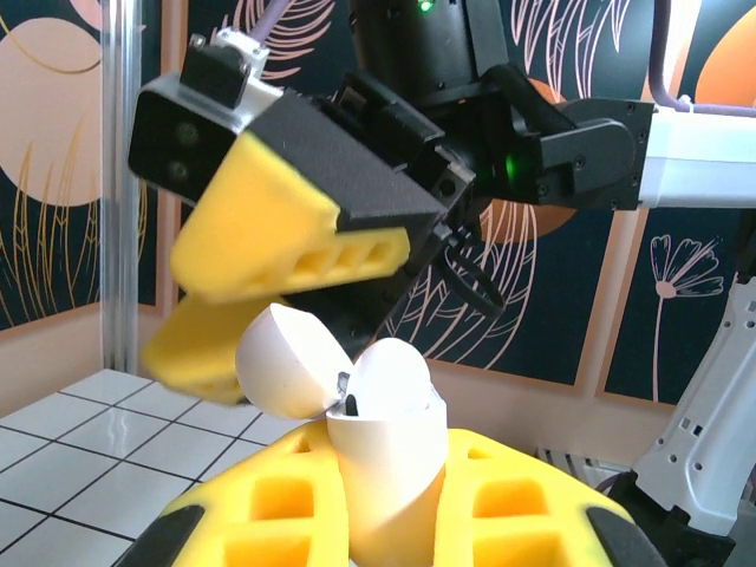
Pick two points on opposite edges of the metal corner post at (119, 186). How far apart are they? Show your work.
Actual size ≈ 5.3 cm
Endpoints: (103, 186), (138, 186)
Apparent size = 138 − 103 = 35 px
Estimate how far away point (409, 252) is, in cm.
14.1
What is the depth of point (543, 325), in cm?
68.6
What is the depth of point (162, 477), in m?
0.545
